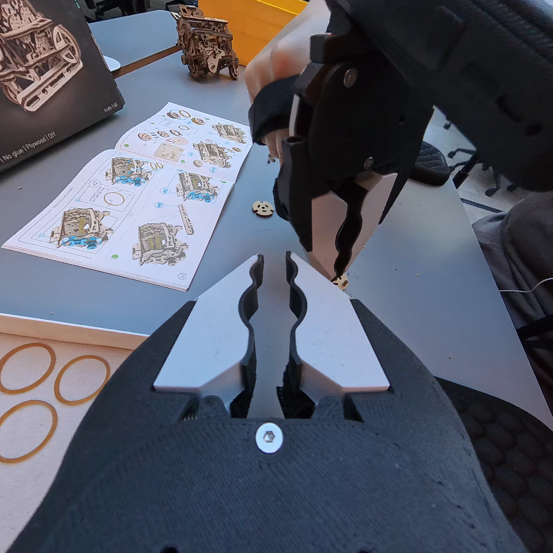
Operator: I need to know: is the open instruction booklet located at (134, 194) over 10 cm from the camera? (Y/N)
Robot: Y.
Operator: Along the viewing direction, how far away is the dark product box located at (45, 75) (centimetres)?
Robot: ~22.0 cm.
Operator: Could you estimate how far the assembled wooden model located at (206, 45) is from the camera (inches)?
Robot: ~15.5 in.
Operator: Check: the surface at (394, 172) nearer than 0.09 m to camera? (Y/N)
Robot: N.
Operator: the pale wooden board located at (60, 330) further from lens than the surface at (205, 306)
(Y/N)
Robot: Y.
